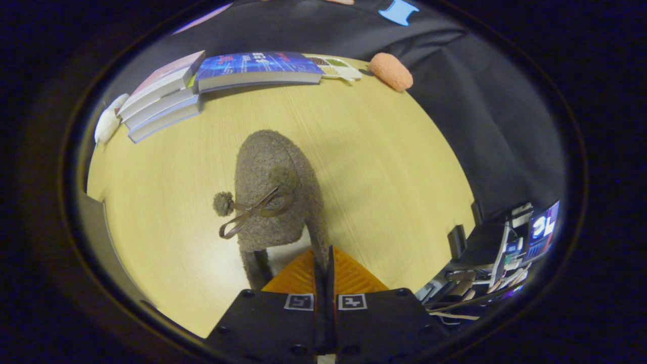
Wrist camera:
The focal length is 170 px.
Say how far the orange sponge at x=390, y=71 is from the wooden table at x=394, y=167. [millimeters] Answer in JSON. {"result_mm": 375}
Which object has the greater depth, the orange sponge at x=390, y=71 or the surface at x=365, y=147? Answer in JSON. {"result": "orange sponge at x=390, y=71"}
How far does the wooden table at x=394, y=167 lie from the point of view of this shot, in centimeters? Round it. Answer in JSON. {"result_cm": 28}
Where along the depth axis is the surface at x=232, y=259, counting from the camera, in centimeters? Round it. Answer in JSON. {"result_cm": 15}
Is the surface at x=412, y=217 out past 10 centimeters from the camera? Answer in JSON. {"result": true}
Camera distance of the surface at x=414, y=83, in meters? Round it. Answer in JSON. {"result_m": 0.70}
